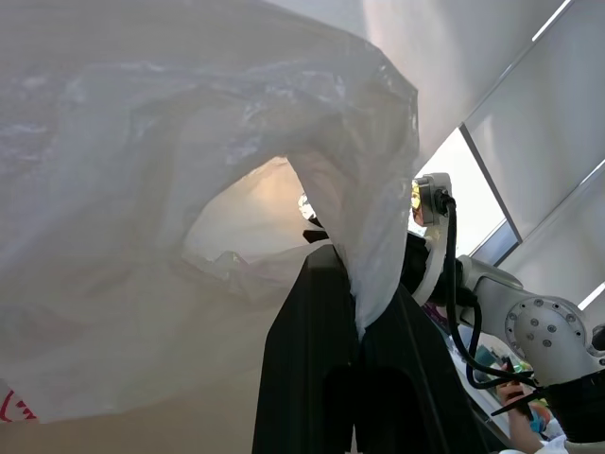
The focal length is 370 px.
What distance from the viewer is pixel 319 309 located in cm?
6.5

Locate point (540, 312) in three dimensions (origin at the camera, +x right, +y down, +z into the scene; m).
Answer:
(0.203, 0.073, 0.321)

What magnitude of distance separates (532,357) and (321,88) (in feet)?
1.139

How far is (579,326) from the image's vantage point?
12.29 inches

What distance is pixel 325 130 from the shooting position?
80 millimetres

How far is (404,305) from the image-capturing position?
0.220ft

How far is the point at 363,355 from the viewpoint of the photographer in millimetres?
61

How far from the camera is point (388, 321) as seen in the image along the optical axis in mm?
64

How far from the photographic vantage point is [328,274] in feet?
0.235

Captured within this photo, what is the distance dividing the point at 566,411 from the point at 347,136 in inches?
14.00

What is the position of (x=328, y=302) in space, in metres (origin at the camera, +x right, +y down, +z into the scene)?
(0.004, 0.013, 0.066)

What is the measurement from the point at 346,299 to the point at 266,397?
0.021m

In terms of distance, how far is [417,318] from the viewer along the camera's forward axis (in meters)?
0.066

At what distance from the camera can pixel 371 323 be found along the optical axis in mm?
65

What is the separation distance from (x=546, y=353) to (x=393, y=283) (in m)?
0.328

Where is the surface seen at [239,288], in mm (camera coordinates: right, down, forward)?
(-23, 22, 134)
